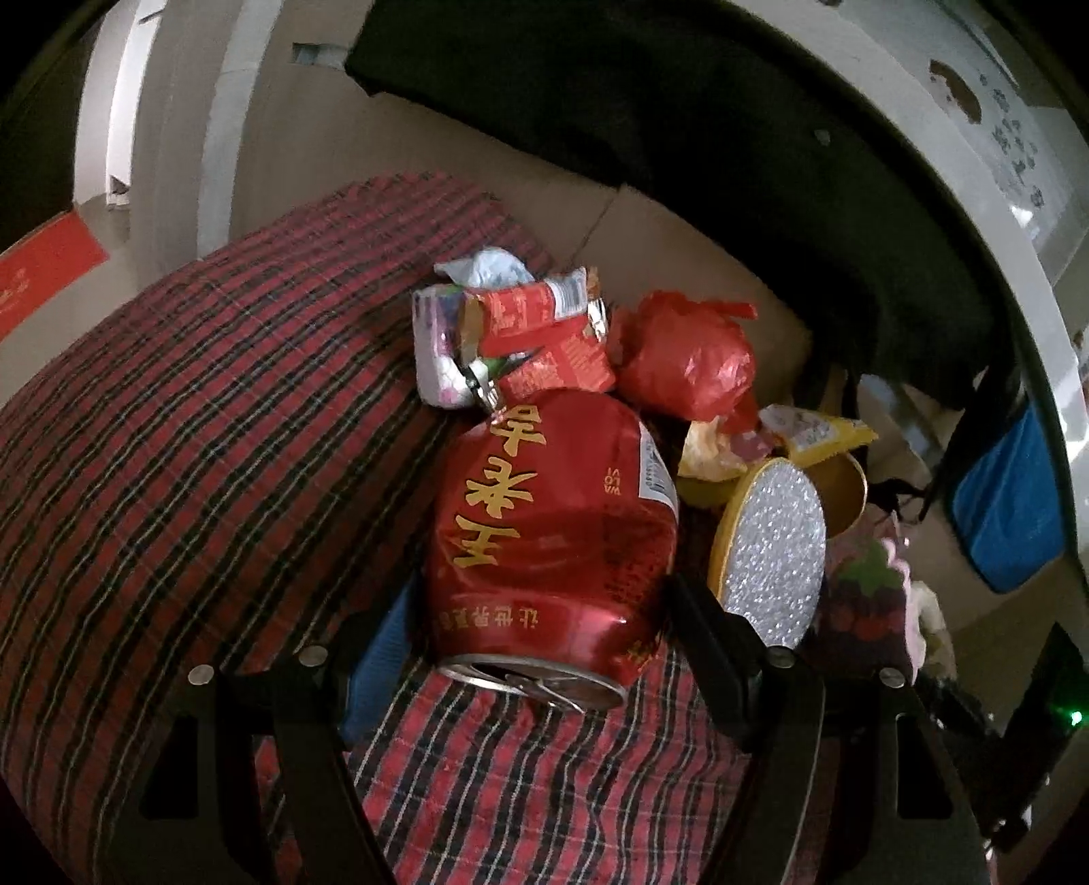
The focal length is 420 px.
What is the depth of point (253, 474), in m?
0.124
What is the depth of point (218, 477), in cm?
11.6
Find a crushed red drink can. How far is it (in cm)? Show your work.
Position in the image: (552, 532)
Endpoints: (434, 514), (671, 567)
Span in the image = √((671 − 434)² + (567 − 514)²) = 243 px
Real span ≈ 6.9 cm
Depth = focal length × real span / span in the image = 420 × 6.9 / 243 = 11.9 cm
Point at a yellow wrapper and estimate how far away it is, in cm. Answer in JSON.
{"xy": [810, 436], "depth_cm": 21.8}
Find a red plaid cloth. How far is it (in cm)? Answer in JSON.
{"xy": [205, 409], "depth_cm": 12.5}
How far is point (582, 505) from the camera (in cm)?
12.0
